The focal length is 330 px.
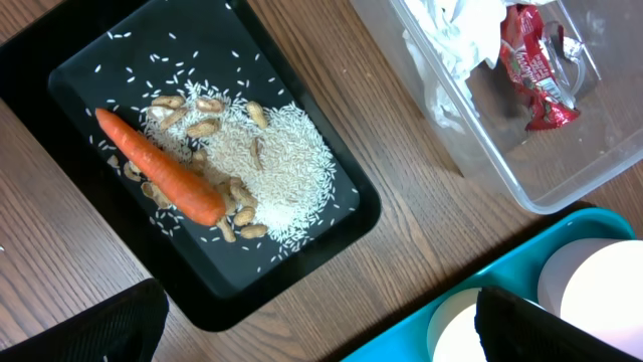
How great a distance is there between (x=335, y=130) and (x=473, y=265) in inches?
7.59

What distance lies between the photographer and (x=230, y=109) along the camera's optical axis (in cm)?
28.1

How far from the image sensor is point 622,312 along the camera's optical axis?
0.937 feet

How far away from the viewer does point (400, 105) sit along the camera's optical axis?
0.30 meters

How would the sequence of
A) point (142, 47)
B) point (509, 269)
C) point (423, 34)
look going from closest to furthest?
1. point (423, 34)
2. point (142, 47)
3. point (509, 269)

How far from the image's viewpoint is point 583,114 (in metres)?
0.31

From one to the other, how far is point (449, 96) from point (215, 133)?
0.620ft

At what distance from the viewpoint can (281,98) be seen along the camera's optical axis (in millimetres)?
284

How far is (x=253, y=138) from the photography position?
0.28 metres

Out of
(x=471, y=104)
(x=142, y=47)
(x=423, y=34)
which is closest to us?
(x=423, y=34)

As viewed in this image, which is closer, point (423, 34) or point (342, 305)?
point (423, 34)

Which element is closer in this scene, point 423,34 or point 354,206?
point 423,34

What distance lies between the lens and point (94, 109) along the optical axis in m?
0.28

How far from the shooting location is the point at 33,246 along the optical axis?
0.29m

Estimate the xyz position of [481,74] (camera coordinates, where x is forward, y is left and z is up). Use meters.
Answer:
(0.298, -0.146, 0.098)

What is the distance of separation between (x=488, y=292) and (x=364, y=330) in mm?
259

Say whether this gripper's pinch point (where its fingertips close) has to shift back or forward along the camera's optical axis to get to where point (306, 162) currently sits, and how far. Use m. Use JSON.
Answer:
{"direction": "forward", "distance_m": 0.197}

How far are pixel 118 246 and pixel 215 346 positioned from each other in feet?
0.43

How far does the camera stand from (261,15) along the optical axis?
0.28 m

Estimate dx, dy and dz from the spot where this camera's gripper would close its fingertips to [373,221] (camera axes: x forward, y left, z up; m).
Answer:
(0.190, -0.045, -0.001)

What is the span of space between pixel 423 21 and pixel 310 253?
0.710 ft

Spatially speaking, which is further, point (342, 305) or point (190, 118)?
point (342, 305)

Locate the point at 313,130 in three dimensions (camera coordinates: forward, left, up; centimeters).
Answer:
(28.9, 0.8, 4.6)

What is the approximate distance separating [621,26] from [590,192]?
15.0 centimetres

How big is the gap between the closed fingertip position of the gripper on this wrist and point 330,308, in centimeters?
23.9

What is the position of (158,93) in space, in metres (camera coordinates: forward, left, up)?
(0.276, 0.140, 0.076)

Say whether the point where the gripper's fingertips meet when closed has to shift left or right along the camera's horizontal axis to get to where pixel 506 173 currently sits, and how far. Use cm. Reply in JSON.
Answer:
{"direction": "right", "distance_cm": 12.1}
